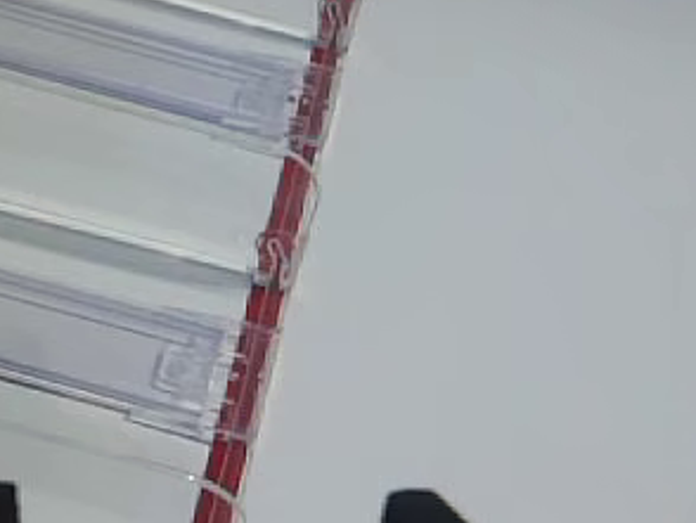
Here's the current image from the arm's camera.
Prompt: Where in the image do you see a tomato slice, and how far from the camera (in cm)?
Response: The camera can't see the tomato slice from here.

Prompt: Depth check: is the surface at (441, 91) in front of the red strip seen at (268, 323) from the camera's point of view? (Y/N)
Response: N.

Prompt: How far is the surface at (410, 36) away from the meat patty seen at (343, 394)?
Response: I can't spot any meat patty.

